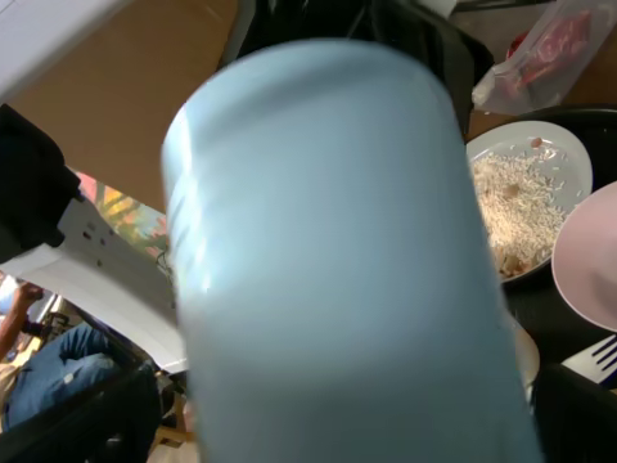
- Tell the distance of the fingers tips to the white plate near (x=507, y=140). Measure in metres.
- 0.430 metres.
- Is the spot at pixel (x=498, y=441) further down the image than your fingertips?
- Yes.
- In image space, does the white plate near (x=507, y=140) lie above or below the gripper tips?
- Above.
